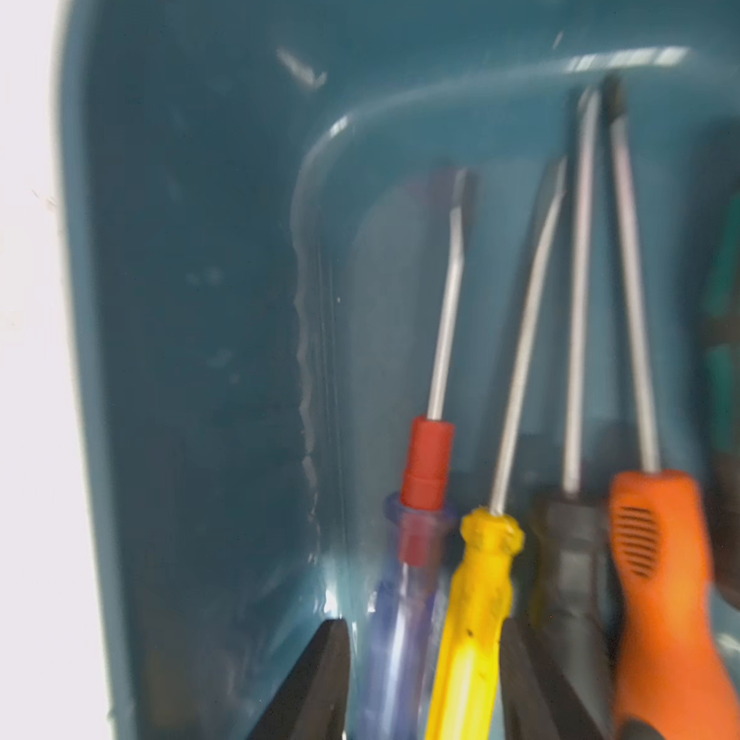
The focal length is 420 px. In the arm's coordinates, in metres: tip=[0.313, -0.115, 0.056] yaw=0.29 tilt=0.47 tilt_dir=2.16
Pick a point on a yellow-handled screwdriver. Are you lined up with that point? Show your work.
Yellow-handled screwdriver: pixel (478, 612)
Spot straight below the gripper: (415, 563)
Offset right in the image: about 0.018 m
Offset up in the image: about -0.009 m
Image right, in the arm's axes = (cos(yaw), sin(yaw)) = (cos(0.29), sin(0.29)) = (0.958, 0.286)
Image up, in the arm's axes = (-sin(yaw), cos(yaw)) = (-0.286, 0.958)
Move = offset right * image right + offset up * image up = 0.018 * (0.958, 0.286) + (-0.009) * (-0.286, 0.958) = (0.020, -0.003) m
Target = tip + move = (0.313, -0.115) + (0.020, -0.003) = (0.333, -0.118) m
Length of the move = sqrt(0.020^2 + (-0.003)^2) = 0.02022 m
Lined up (within 0.02 m)? 0.02022 >= 0.02, so no
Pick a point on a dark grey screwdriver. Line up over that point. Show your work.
Dark grey screwdriver: pixel (570, 558)
Spot straight below the gripper: (415, 563)
Offset right in the image: about 0.041 m
Offset up in the image: about 0.009 m
Image right, in the arm's axes = (cos(yaw), sin(yaw)) = (cos(0.29), sin(0.29)) = (0.958, 0.286)
Image up, in the arm's axes = (-sin(yaw), cos(yaw)) = (-0.286, 0.958)
Move = offset right * image right + offset up * image up = 0.041 * (0.958, 0.286) + 0.009 * (-0.286, 0.958) = (0.037, 0.020) m
Target = tip + move = (0.313, -0.115) + (0.037, 0.020) = (0.350, -0.095) m
Length of the move = sqrt(0.037^2 + 0.020^2) = 0.042 m
Lined up already (within 0.02 m)? 0.042 >= 0.02, so no
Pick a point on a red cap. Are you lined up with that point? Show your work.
Red cap: pixel (422, 467)
Spot straight below the gripper: (415, 563)
Offset right in the image: about 0.003 m
Offset up in the image: about 0.028 m
Image right, in the arm's axes = (cos(yaw), sin(yaw)) = (cos(0.29), sin(0.29)) = (0.958, 0.286)
Image up, in the arm's axes = (-sin(yaw), cos(yaw)) = (-0.286, 0.958)
Move = offset right * image right + offset up * image up = 0.003 * (0.958, 0.286) + 0.028 * (-0.286, 0.958) = (-0.005, 0.028) m
Target = tip + move = (0.313, -0.115) + (-0.005, 0.028) = (0.308, -0.087) m
Length of the move = sqrt((-0.005)^2 + 0.028^2) = 0.028 m
Lined up (within 0.02 m)? 0.028 >= 0.02, so no
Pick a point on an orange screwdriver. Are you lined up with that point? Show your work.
Orange screwdriver: pixel (658, 574)
Spot straight below the gripper: (415, 563)
Offset right in the image: about 0.062 m
Offset up in the image: about 0.008 m (measured in the arm's xy plane; from this camera angle, the point appears below the landing spot)
Image right, in the arm's axes = (cos(yaw), sin(yaw)) = (cos(0.29), sin(0.29)) = (0.958, 0.286)
Image up, in the arm's axes = (-sin(yaw), cos(yaw)) = (-0.286, 0.958)
Move = offset right * image right + offset up * image up = 0.062 * (0.958, 0.286) + 0.008 * (-0.286, 0.958) = (0.057, 0.025) m
Target = tip + move = (0.313, -0.115) + (0.057, 0.025) = (0.370, -0.090) m
Length of the move = sqrt(0.057^2 + 0.025^2) = 0.062 m
Lined up (within 0.02 m)? 0.062 >= 0.02, so no
